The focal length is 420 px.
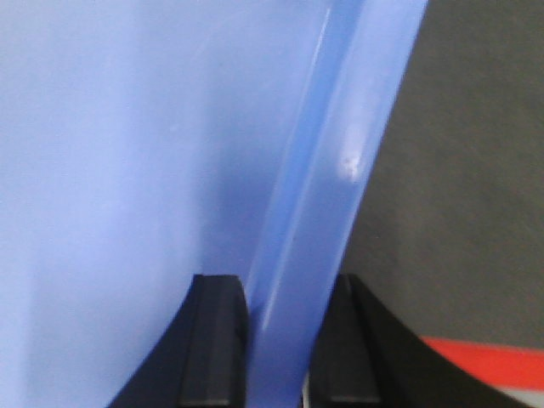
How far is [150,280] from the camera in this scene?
0.504 ft

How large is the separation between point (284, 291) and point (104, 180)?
82 millimetres

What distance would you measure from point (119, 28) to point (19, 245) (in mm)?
82

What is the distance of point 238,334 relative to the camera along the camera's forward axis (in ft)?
0.292

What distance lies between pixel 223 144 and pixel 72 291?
76 mm

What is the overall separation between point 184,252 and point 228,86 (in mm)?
62

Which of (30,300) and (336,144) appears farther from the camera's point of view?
(30,300)

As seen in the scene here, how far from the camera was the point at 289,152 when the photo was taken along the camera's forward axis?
150 millimetres

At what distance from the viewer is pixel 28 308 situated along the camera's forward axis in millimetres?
151

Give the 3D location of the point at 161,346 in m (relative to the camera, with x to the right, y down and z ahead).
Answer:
(-0.021, 0.030, 0.080)

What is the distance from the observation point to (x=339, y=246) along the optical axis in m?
0.104

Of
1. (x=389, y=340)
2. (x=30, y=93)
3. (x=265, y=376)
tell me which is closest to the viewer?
(x=389, y=340)

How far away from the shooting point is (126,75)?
0.472 ft

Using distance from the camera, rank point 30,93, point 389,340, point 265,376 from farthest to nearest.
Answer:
1. point 30,93
2. point 265,376
3. point 389,340

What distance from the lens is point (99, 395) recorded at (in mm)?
156

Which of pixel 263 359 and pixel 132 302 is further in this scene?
pixel 132 302

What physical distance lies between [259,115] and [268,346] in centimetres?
8.0

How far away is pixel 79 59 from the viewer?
142mm

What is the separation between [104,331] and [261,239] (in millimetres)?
67

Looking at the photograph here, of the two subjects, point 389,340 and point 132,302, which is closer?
point 389,340

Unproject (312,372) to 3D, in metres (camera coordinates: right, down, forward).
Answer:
(0.008, 0.035, 0.082)

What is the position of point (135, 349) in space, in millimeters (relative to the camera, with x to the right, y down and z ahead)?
(-50, 59, 157)

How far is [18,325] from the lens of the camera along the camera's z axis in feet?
0.498
